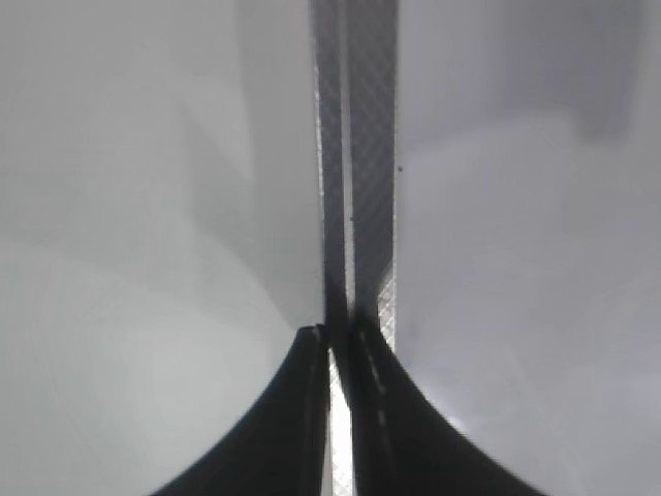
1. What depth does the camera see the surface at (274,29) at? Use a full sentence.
In this image, the depth of the surface at (274,29) is roughly 10 cm.
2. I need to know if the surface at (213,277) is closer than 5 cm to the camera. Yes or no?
No
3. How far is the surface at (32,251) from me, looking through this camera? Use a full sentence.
The distance from the camera to the surface at (32,251) is 11 cm.
